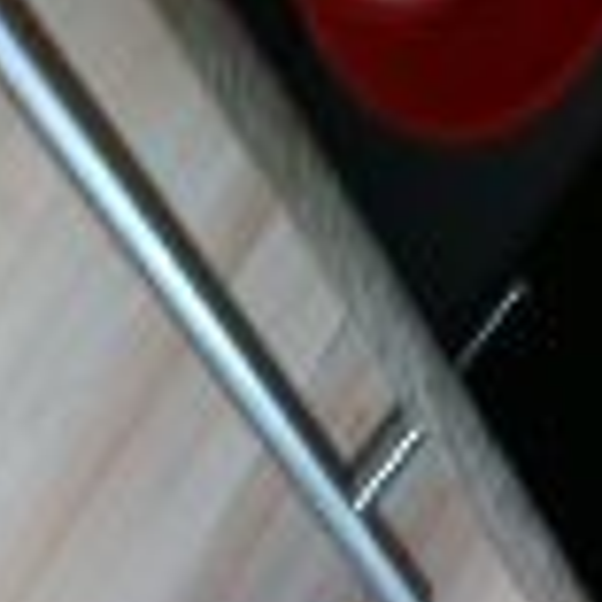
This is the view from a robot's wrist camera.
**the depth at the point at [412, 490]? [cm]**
About 54.8 centimeters.

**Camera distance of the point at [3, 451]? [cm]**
About 48.0 centimeters from the camera.

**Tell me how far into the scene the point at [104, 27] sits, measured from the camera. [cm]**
Looks like 44.6 centimeters.

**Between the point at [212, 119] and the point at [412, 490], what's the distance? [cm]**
19.9 centimeters or so.

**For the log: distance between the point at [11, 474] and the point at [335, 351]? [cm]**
17.1 centimeters or so.

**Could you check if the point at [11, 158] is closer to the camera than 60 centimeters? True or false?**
True.

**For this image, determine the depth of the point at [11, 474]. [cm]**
It's 48.4 centimeters away.

